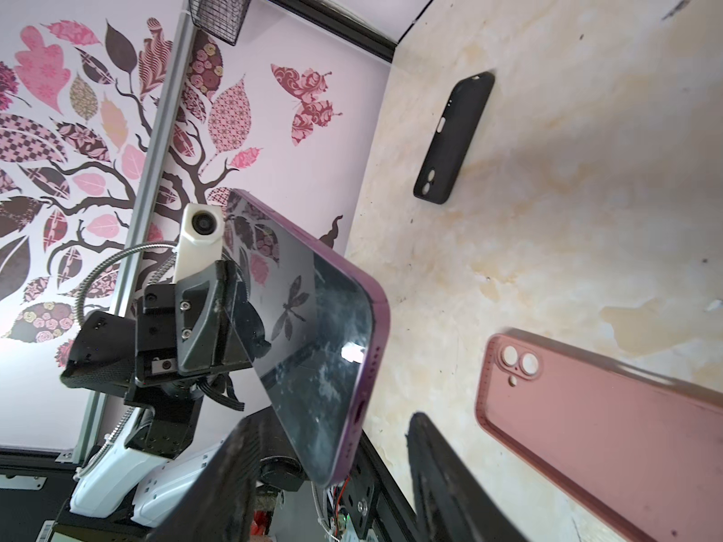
The black case @ [455, 136] is at a depth of 39.1cm.
Point [269, 45] has a depth from the camera of 66.4cm.
The Euclidean distance from the pink phone case @ [614, 446] to point [269, 45] measures 82.8cm.
From the lens, the pink phone case @ [614, 446] is about 19.2cm away.
The camera sees point [577, 226] at a depth of 23.8cm.
Between point [298, 302] and point [164, 43], the object deeper in the scene is point [164, 43].
From point [164, 43] to the black case @ [455, 136] it is 63.7cm.
The estimated depth of point [31, 105] from the camera is 51.0cm.
